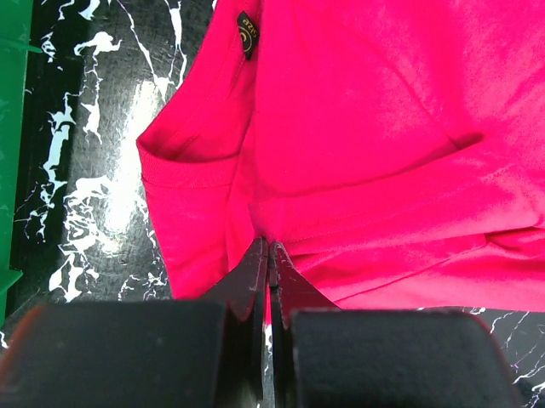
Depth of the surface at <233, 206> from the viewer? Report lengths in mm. 186 mm.
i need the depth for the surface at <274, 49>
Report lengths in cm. 16.4 cm.
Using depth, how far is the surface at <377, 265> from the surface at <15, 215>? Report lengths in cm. 22.4 cm.
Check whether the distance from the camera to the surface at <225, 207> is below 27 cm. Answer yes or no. Yes.
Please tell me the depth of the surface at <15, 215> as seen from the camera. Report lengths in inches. 7.5 in.
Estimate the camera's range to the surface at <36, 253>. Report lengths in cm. 19.9 cm.
